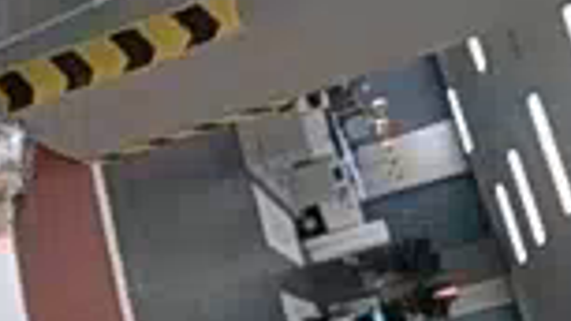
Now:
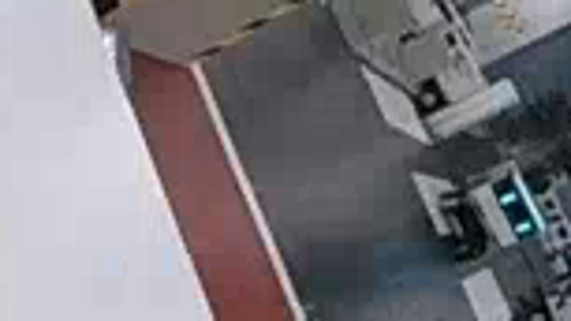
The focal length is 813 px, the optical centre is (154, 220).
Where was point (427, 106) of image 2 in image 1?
[307, 230]
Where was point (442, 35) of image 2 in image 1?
[331, 168]
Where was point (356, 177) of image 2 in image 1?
[229, 293]
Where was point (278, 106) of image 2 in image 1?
[167, 215]
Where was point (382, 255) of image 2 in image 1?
out of view
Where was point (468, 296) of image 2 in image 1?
out of view
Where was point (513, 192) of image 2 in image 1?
out of view
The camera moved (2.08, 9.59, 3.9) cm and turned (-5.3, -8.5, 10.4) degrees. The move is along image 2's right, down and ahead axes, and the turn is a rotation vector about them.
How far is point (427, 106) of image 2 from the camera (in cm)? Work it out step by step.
In image 1: (307, 230)
Lens distortion: small
Corrected for the turn = (307, 230) rotated by (5.3, 8.5, -10.4) degrees = (429, 113)
Shift in y = 113 - 106 = 7 px, too small to triangulate
Depth ~ 867.0 cm
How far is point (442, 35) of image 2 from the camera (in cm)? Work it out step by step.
In image 1: (331, 168)
Lens distortion: small
Corrected for the turn = (331, 168) rotated by (5.3, 8.5, -10.4) degrees = (445, 44)
Shift in y = 44 - 35 = 9 px, too small to triangulate
Depth ~ 794.9 cm
